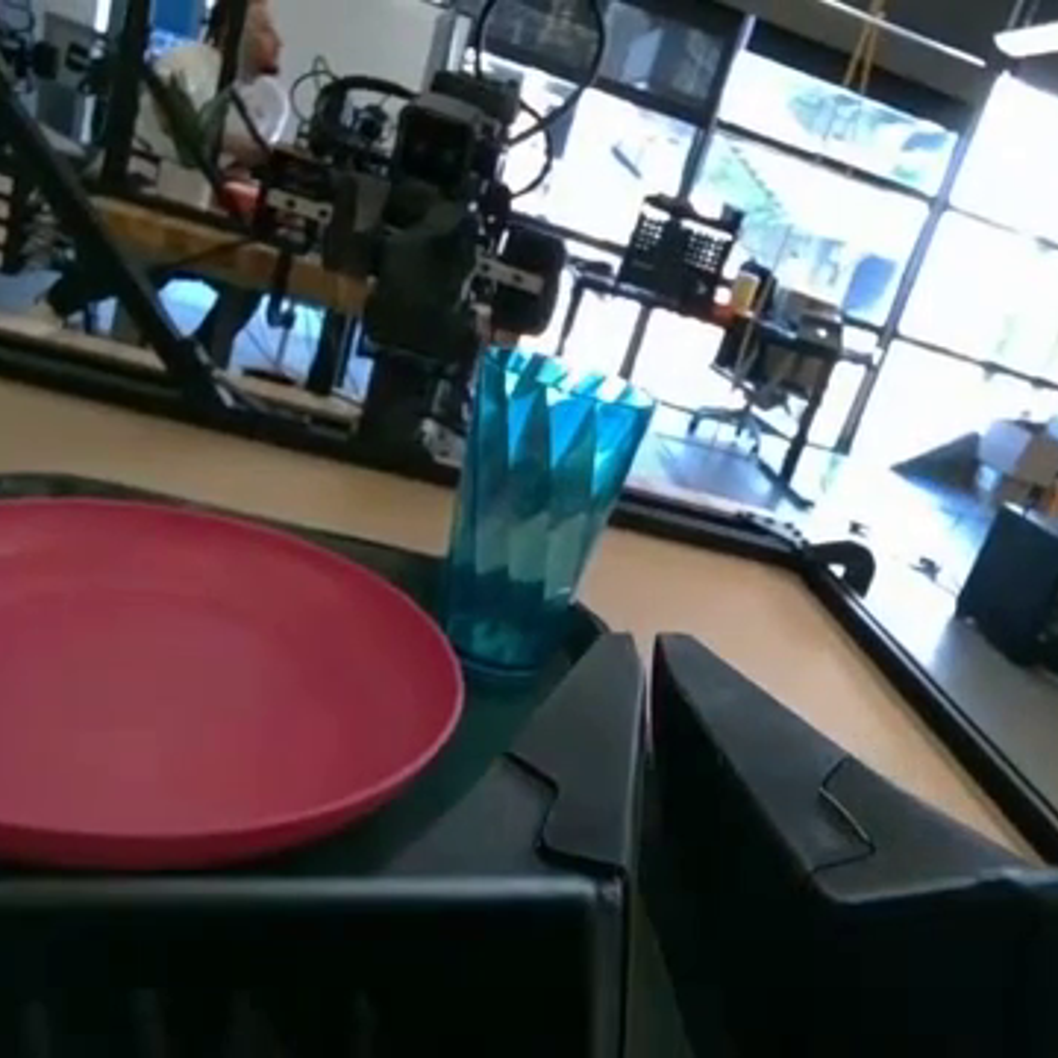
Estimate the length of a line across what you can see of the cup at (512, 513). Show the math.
Real span ~ 7.3 cm
Opposite edges: (456, 505), (604, 528)
Apparent span = sqrt((604 - 456)**2 + (528 - 505)**2) = 150 px
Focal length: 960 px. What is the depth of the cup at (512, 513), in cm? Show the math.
Depth = focal length * real span / apparent span = 960 * 7.3 / 150 = 46.7 cm
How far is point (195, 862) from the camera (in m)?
0.284
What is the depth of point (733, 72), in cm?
477.2
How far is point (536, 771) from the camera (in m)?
0.072
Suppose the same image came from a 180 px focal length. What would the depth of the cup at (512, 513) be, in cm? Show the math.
Depth = focal length * real span / apparent span = 180 * 7.3 / 150 = 8.8 cm
